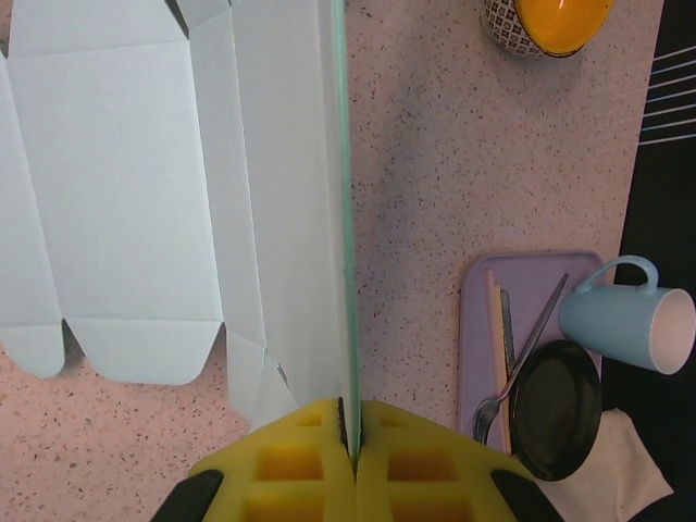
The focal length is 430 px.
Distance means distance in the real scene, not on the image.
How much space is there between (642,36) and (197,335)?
623 mm

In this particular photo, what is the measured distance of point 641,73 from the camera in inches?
20.83

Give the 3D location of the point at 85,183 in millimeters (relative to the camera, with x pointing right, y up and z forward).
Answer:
(-151, 47, 242)

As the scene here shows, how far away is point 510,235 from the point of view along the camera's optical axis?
0.44 metres

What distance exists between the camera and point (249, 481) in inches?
2.38

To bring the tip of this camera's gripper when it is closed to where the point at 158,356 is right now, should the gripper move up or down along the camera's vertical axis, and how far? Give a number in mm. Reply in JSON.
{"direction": "down", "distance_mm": 22}

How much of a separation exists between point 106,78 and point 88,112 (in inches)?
0.84

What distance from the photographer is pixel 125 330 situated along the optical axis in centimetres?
25.9

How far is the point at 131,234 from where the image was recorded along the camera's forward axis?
0.25 metres

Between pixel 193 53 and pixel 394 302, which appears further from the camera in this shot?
pixel 394 302

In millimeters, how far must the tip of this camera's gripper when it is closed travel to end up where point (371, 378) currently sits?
288

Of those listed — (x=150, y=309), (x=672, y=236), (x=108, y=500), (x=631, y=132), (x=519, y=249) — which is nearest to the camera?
(x=150, y=309)

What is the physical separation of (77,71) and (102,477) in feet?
0.83

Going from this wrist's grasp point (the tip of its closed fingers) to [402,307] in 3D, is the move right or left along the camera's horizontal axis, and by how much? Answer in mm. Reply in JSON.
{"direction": "right", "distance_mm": 47}

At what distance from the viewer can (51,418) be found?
0.862 feet

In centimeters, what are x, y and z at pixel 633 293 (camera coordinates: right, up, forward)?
(28.0, -2.7, 41.5)

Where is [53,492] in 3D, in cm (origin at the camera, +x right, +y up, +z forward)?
(-18.7, -14.3, 26.6)

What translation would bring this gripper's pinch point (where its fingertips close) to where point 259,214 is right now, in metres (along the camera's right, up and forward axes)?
(-0.042, 0.058, 0.101)

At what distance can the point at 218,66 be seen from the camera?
21.3 centimetres

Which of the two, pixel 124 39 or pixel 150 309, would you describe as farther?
pixel 150 309

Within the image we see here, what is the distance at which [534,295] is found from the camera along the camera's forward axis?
1.506 feet

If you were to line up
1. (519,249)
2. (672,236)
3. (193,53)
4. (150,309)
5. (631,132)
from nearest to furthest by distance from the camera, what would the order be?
(193,53) < (150,309) < (519,249) < (672,236) < (631,132)

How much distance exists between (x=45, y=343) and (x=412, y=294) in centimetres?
27.6

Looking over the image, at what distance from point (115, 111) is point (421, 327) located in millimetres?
291

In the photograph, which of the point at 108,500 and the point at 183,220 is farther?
the point at 108,500

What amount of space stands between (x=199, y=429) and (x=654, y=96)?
0.64m

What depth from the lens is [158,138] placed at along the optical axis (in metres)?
0.23
